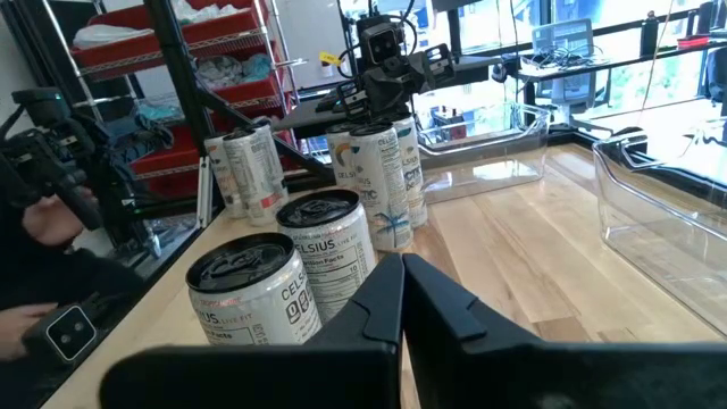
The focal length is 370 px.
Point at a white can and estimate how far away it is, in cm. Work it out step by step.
Location: (212, 143)
Edge pixels: (213, 139), (237, 217)
Size in pixels = √((237 - 213)² + (217 - 139)²) = 82 px
Real size ≈ 14.8 cm
Depth = focal length × real size / size in pixels = 370 × 14.8 / 82 = 66.8 cm
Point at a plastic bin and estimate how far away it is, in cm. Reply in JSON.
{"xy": [673, 245], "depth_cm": 37.5}
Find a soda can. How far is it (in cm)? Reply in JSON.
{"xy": [339, 131], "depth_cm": 44.8}
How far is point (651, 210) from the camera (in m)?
0.39
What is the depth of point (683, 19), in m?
2.52
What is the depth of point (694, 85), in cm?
307.5
